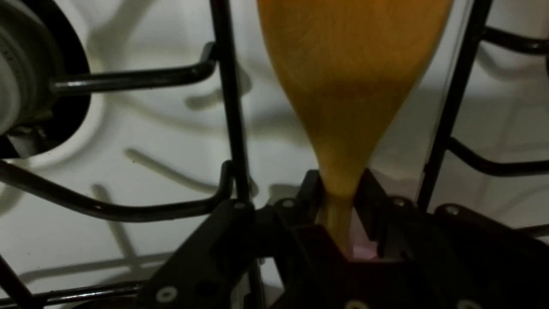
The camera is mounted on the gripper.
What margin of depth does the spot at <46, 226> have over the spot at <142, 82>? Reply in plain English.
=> The spot at <46, 226> is 9.3cm farther back.
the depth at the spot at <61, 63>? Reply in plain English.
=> Looks like 14.8cm.
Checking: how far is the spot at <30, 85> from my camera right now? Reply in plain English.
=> The camera is 13.5cm from the spot at <30, 85>.
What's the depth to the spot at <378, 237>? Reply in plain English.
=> 12.4cm, roughly.
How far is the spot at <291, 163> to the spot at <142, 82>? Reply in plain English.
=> 8.8cm
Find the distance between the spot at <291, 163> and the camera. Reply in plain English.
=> Somewhere near 16.7cm.
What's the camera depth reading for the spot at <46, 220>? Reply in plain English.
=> It's roughly 19.0cm from the lens.
